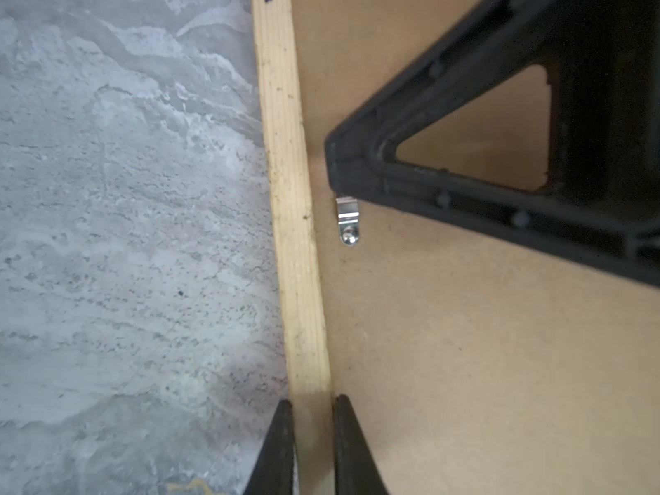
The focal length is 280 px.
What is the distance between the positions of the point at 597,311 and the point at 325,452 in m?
0.12

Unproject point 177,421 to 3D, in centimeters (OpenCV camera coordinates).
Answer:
(-5.9, 6.3, 10.3)

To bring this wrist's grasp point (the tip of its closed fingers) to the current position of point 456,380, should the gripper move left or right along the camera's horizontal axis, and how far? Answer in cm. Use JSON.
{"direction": "right", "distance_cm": 5.5}

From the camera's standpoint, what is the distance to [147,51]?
0.11 meters

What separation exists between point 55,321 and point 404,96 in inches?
5.53

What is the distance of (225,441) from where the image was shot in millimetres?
105

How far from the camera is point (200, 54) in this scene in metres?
0.11

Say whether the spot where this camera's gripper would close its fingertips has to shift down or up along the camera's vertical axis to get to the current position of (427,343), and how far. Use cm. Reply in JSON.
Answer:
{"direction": "up", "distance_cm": 1.9}

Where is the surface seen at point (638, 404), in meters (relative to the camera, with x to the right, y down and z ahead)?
(0.120, 0.057, 0.114)

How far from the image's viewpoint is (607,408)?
11.2 cm

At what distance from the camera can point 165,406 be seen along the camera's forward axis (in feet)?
0.34

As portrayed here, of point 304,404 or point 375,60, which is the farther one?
point 375,60

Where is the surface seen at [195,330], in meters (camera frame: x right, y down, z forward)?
(-0.054, 0.031, 0.106)

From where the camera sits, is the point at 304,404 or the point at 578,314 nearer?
the point at 304,404

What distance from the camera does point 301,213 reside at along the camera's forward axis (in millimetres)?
94

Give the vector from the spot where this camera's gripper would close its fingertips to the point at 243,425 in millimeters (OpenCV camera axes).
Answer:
(-27, 12, 14)

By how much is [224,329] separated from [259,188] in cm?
5.5

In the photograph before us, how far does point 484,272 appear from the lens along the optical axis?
0.11 metres

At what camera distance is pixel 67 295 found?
0.10 metres

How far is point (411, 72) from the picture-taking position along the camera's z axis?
64mm

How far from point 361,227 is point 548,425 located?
0.10 m

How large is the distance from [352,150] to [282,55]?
49 millimetres

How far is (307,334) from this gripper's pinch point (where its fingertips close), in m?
0.03
